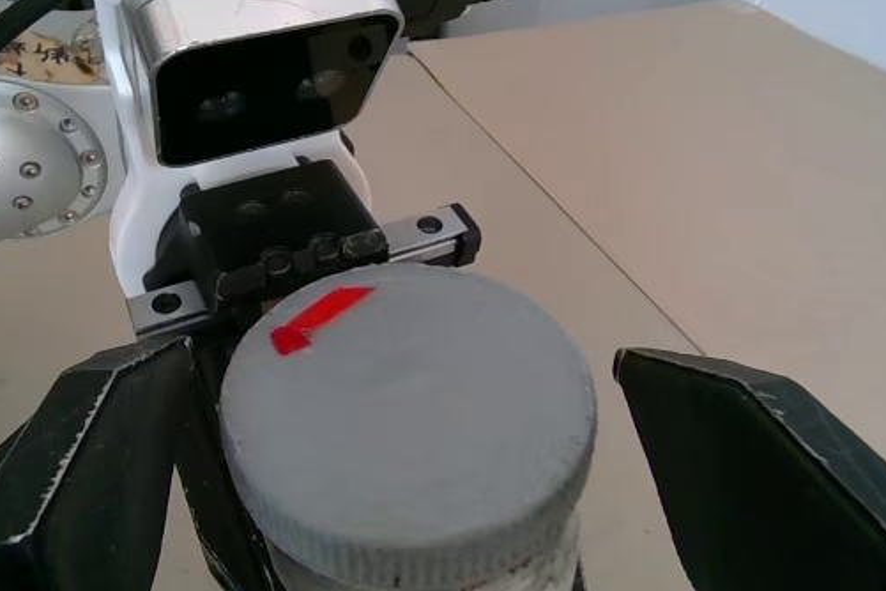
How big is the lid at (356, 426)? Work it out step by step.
True size ≈ 4.6 cm
Edges: (223, 426), (595, 426)
Apparent size = 595 - 223 = 372 px
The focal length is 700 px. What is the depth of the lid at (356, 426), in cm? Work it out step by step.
Distance from the camera = focal length · true size / apparent size = 700 · 4.6 / 372 = 8.7 cm
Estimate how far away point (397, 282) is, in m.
0.106
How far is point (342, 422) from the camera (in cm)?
8.5
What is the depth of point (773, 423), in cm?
7.0
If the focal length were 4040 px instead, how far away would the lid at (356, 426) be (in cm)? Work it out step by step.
Distance from the camera = focal length · true size / apparent size = 4040 · 4.6 / 372 = 50.0 cm
